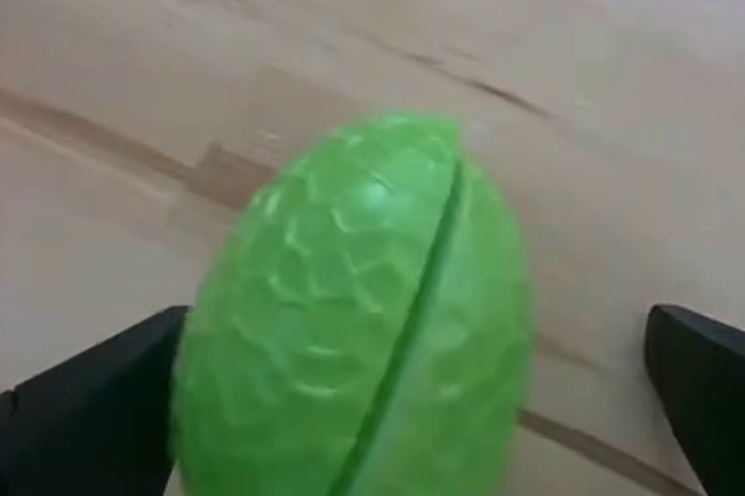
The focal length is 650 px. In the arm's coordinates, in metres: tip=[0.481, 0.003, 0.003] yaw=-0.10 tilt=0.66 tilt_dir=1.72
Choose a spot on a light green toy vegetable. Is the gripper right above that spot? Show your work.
Light green toy vegetable: at (355, 345)
Where the gripper would land: (443, 334)
Gap right in the image: about -0.007 m
Gap up in the image: about -0.005 m
Image right, in the arm's axes = (cos(yaw), sin(yaw)) = (cos(-0.10), sin(-0.10)) = (0.995, -0.100)
Image up, in the arm's axes = (-sin(yaw), cos(yaw)) = (0.100, 0.995)
Move = gap right * image right + gap up * image up = -0.007 * (0.995, -0.100) + (-0.005) * (0.100, 0.995) = (-0.007, -0.004) m
Goal = tip + move = (0.481, 0.003) + (-0.007, -0.004) = (0.474, -0.001) m
Length of the move = sqrt((-0.007)^2 + (-0.004)^2) = 0.008 m
Lined up (within 0.02 m)? 0.008 < 0.02, so yes
